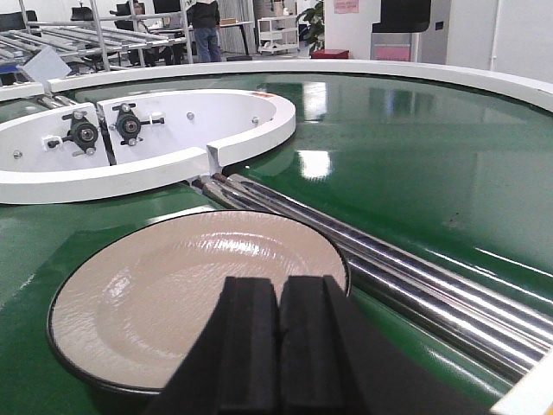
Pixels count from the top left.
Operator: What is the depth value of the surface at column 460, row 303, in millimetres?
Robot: About 349 millimetres from the camera.
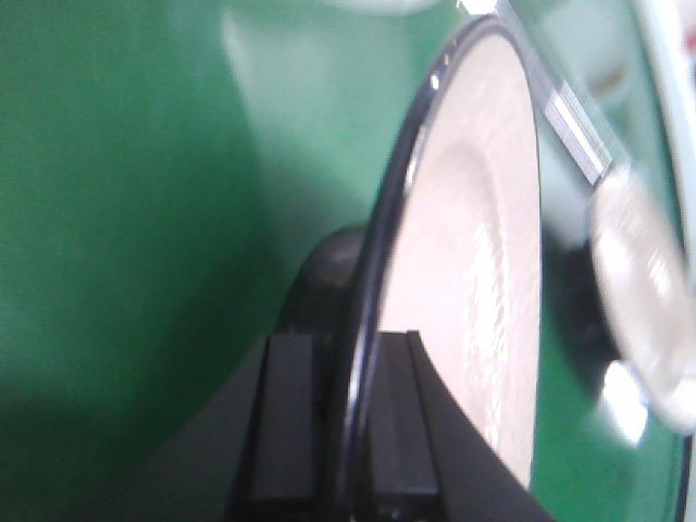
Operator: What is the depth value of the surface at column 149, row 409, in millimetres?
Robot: About 198 millimetres from the camera.
